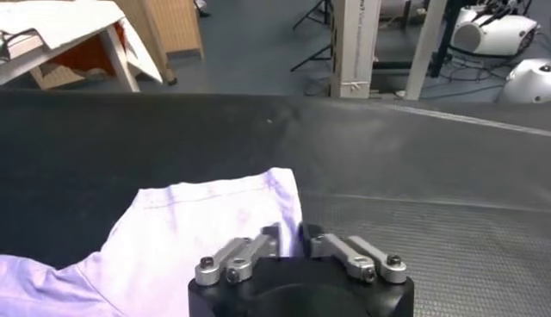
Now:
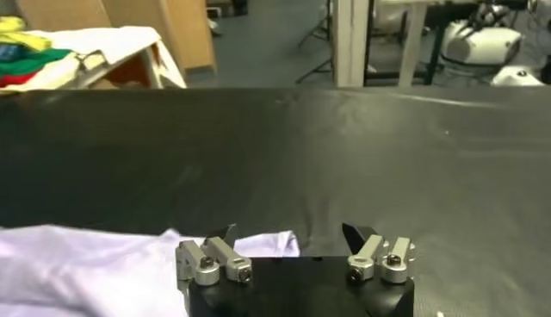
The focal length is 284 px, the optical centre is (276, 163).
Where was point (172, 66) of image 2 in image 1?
[143, 53]
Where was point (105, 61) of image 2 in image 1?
[43, 44]
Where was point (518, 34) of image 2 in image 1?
[534, 23]
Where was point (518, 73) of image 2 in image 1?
[541, 68]
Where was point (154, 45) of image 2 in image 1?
[118, 24]
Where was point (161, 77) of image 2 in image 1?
[129, 65]
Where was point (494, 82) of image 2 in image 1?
[511, 76]
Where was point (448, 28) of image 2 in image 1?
[459, 14]
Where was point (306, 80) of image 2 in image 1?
[302, 68]
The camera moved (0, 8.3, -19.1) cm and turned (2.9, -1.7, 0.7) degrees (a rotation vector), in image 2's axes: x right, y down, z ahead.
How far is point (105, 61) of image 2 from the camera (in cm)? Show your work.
Match in image 1: (43, 44)
Lens distortion: small
With the camera's turn undone = (43, 44) rotated by (-2.9, 1.7, -0.7) degrees = (60, 66)
Parallax in x = 60 − 105 = -45 px
Pixels from centre = 60 − 276 = -216 px
Depth = (focal length × move right − pixels from centre × move ahead) / parallax = (284 × 0 − (-216) × (-19.1)) / (-45) = (0 − 4125.6) / (-45) = -4125.6 / (-45) = 91.7 cm
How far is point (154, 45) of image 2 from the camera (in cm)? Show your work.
Match in image 1: (118, 24)
Lens distortion: small
With the camera's turn undone = (118, 24) rotated by (-2.9, 1.7, -0.7) degrees = (131, 45)
Parallax in x = 131 − 154 = -23 px
Pixels from centre = 131 − 276 = -145 px
Depth = (focal length × move right − pixels from centre × move ahead) / parallax = (284 × 0 − (-145) × (-19.1)) / (-23) = (0 − 2769.5) / (-23) = -2769.5 / (-23) = 120.4 cm
